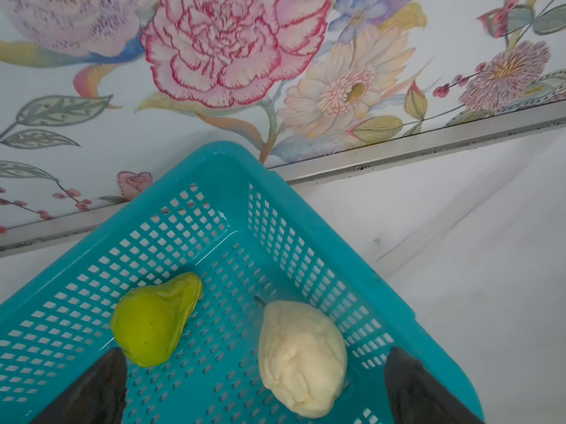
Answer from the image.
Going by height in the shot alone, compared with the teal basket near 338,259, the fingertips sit lower.
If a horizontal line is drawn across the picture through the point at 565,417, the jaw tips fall above it.
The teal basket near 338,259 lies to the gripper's right.
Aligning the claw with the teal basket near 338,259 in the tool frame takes 5.7 centimetres right and 3.5 centimetres down.
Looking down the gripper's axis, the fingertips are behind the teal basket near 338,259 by 9.9 centimetres.
